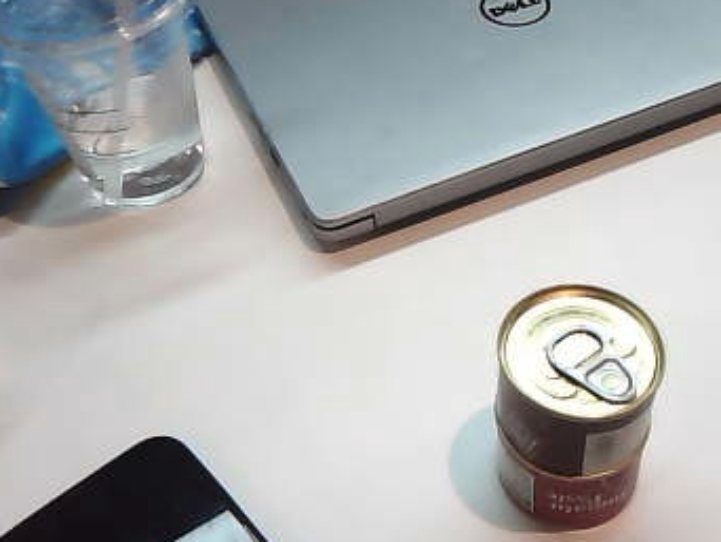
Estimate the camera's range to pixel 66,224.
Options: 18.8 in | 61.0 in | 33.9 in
18.8 in
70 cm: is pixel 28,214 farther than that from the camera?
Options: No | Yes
No
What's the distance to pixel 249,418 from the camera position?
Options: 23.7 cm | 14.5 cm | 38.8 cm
38.8 cm
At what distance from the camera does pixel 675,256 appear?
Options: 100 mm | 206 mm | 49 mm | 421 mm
421 mm
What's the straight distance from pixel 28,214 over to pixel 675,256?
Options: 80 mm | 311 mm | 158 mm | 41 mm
311 mm
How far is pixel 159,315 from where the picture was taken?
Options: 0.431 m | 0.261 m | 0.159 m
0.431 m
